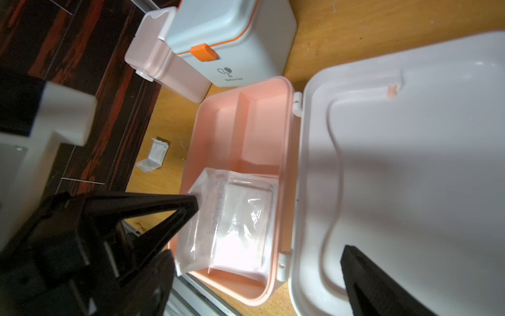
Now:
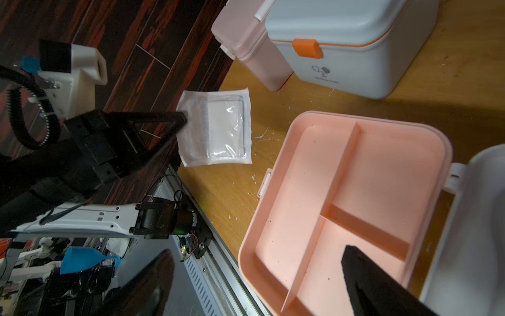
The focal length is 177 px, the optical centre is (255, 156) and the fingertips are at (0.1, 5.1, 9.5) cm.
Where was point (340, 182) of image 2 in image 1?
[242, 142]
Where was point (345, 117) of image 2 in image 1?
[232, 91]
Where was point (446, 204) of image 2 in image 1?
[298, 125]
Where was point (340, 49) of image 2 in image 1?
[225, 46]
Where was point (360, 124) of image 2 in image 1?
[243, 92]
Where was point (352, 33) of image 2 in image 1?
[225, 29]
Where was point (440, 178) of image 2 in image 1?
[288, 107]
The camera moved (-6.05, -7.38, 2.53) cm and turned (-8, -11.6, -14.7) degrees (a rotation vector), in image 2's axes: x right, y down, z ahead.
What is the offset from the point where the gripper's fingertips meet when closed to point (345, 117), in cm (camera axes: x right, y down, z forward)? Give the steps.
Match in image 1: (232, 91)
Lens distortion: small
Without the rotation = (232, 91) rotated by (8, 11.6, 14.7) degrees = (289, 62)
Parallax in x = 289 − 345 = -56 px
Pixels from centre = 289 − 255 = 34 px
Depth = (focal length × move right − pixels from centre × move ahead) ÷ parallax = (177 × (-6.05) − 34 × 2.53) ÷ (-56) = (-1070.85 − 86.02) ÷ (-56) = -1156.87 ÷ (-56) = 20.7 cm
Right of the camera ≈ 10.6 cm
Down from the camera ≈ -4.3 cm
From the fingertips = (right, down, depth) − fingertips = (10.6, -4.3, 20.7) − (0.1, 5.1, 9.5) = (10.5, -9.4, 11.2) cm
Between the fingers? no
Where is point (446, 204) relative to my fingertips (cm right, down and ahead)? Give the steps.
Match in image 1: (298, 125)
Lens distortion: small
Without the rotation = (298, 125) rotated by (8, 11.6, 14.7) degrees = (351, 114)
Parallax in x = 351 − 446 = -95 px
Pixels from centre = 351 − 255 = 96 px
Depth = (focal length × move right − pixels from centre × move ahead) ÷ parallax = (177 × (-6.05) − 96 × 2.53) ÷ (-95) = (-1070.85 − 242.88) ÷ (-95) = -1313.73 ÷ (-95) = 13.8 cm
Right of the camera ≈ 15.0 cm
Down from the camera ≈ 3.5 cm
From the fingertips = (right, down, depth) − fingertips = (15.0, 3.5, 13.8) − (0.1, 5.1, 9.5) = (14.9, -1.6, 4.3) cm
Between the fingers? no
